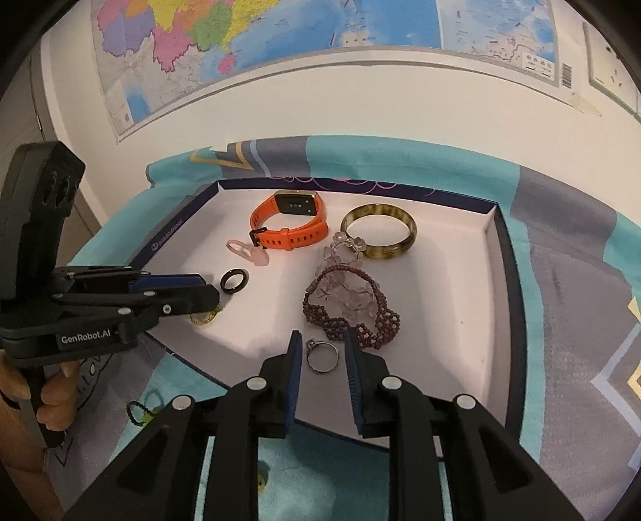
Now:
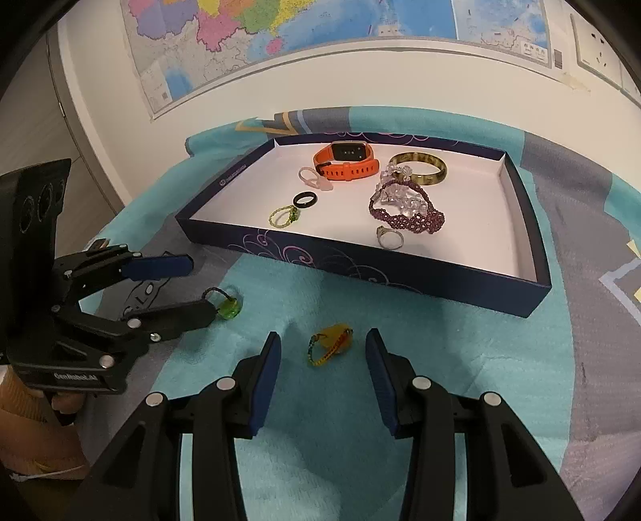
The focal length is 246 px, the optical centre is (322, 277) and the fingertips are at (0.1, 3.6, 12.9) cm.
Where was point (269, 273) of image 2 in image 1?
[189, 384]
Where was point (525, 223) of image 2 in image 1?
[510, 313]
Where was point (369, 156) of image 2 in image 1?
[317, 214]
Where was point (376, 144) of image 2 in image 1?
[330, 193]
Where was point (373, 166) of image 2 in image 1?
[320, 232]
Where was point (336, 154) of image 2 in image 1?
[281, 207]
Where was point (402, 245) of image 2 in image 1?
[336, 367]
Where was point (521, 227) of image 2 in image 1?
[503, 322]
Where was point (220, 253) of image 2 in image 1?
[148, 344]
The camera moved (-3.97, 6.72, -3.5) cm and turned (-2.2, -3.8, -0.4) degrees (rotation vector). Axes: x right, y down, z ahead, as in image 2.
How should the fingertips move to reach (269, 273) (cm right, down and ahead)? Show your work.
Same point in image 1: (189, 384)
Lens distortion: too large to triangulate
Depth ≈ 17.4 cm
Right of the camera = (x - centre x) × depth / focal length = (269 - 322) × 17.4 / 246 = -3.7 cm
Down from the camera = (y - centre y) × depth / focal length = (273 - 277) × 17.4 / 246 = -0.3 cm
From the fingertips = (right, down, depth) - fingertips = (-3.7, -0.3, 17.4) - (0.1, 3.6, 12.9) = (-3.8, -3.9, 4.5) cm
Is that point where the fingertips would close? no
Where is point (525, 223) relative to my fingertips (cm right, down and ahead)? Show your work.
Same point in image 1: (510, 313)
Lens distortion: too large to triangulate
Depth ≈ 13.3 cm
Right of the camera ≈ 15.1 cm
Down from the camera ≈ -4.0 cm
From the fingertips = (right, down, depth) - fingertips = (15.1, -4.0, 13.3) - (0.1, 3.6, 12.9) = (15.0, -7.6, 0.4) cm
Is that point where the fingertips would close? no
